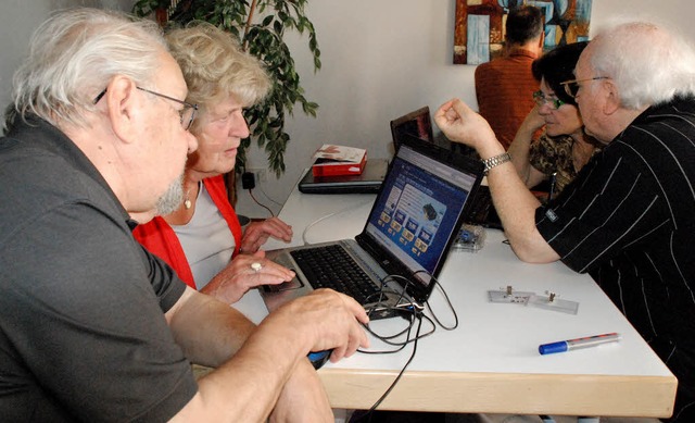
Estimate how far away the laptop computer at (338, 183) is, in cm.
207.8
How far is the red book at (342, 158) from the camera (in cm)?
220.5
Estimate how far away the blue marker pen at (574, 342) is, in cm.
98.1
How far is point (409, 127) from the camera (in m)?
2.453
